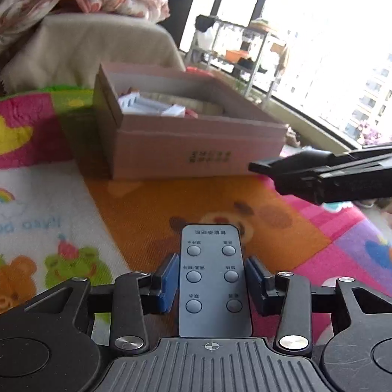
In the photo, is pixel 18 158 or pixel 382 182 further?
pixel 18 158

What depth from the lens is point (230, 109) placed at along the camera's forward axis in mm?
408

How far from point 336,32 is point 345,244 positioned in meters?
2.432

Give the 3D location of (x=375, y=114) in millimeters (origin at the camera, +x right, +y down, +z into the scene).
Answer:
(1475, -673, 1903)

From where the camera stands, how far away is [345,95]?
203.3 centimetres

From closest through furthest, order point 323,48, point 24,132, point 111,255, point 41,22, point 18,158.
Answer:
point 111,255 < point 18,158 < point 24,132 < point 41,22 < point 323,48

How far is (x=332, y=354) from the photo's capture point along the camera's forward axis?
5.2 centimetres

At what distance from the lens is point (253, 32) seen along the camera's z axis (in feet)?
6.677

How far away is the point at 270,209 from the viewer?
0.287m

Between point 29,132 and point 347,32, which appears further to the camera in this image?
point 347,32

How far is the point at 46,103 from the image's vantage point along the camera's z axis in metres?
0.356

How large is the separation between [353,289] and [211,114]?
363 mm

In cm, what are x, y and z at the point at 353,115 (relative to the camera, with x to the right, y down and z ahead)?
(132.1, -68.3, 203.7)

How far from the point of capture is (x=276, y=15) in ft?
7.163

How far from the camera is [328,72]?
206.9 cm

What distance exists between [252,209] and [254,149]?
73mm

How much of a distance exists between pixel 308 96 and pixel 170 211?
2408 millimetres
